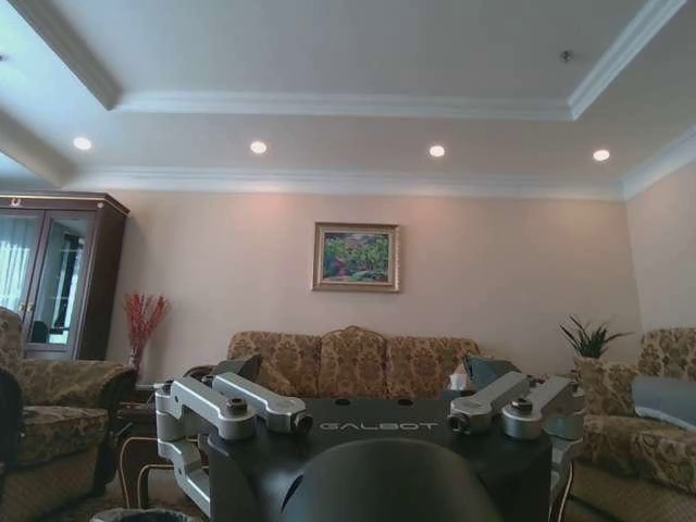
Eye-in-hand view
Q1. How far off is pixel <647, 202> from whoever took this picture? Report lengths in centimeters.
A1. Roughly 377cm.

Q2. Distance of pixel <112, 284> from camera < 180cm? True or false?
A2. false

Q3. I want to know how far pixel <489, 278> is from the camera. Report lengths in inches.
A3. Approximately 151in.

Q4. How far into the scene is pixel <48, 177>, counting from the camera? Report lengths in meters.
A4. I'd say 3.89m.

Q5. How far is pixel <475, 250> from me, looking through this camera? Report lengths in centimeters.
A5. Roughly 391cm.

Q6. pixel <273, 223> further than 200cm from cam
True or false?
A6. true

